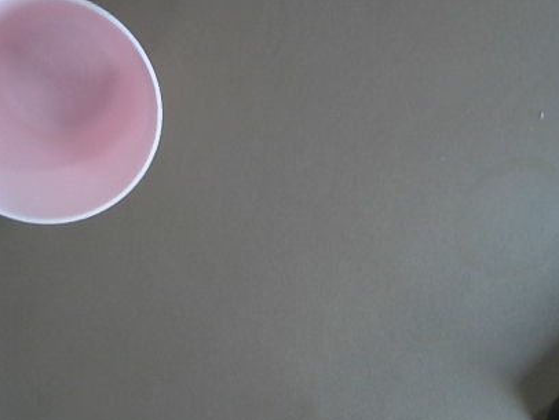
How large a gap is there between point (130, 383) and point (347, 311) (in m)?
0.123

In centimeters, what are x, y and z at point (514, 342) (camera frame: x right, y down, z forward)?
(13.6, 7.7, 39.2)

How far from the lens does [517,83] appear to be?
1.089 ft

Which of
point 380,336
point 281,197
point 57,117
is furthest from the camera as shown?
point 380,336

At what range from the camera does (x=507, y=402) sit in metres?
0.408

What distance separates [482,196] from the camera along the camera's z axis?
0.351m

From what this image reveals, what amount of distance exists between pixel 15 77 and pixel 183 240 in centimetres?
11.1

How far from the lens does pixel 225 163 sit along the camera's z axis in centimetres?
30.8

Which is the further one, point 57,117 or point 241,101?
point 241,101

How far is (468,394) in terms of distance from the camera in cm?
39.8

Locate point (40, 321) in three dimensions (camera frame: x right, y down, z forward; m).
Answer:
(-0.119, 0.056, 0.313)

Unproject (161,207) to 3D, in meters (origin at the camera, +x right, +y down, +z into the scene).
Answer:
(-0.057, -0.001, 0.308)

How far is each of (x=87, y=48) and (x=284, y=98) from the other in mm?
94

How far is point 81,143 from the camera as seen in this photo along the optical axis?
0.901ft

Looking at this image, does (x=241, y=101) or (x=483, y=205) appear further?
(x=483, y=205)

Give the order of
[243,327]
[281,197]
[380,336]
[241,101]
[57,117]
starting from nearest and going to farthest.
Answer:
[57,117]
[241,101]
[281,197]
[243,327]
[380,336]

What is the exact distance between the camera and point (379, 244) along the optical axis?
0.346 m

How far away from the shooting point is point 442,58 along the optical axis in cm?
31.7

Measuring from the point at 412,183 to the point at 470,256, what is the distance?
0.192ft

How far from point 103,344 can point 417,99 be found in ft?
0.663

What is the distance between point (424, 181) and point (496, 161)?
4.0 centimetres

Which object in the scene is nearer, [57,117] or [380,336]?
[57,117]

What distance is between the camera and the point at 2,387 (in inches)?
12.63
